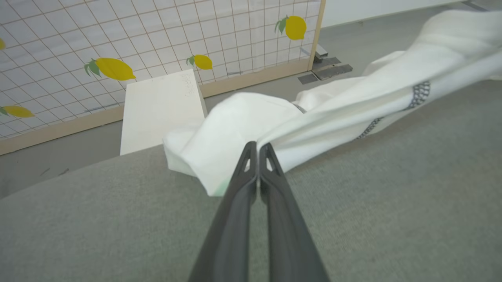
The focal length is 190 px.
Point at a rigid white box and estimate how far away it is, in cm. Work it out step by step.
Position in the image: (156, 109)
Edges: (123, 120), (203, 98)
Apparent size = √((203 − 123)² + (120 − 98)²) = 83 px
Actual size ≈ 22.9 cm
Depth = focal length × actual size / apparent size = 190 × 22.9 / 83 = 52.4 cm
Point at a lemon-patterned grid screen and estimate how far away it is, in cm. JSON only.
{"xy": [156, 35], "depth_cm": 53.0}
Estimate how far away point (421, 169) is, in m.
0.168
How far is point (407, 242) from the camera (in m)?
0.134
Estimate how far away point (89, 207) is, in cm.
17.3
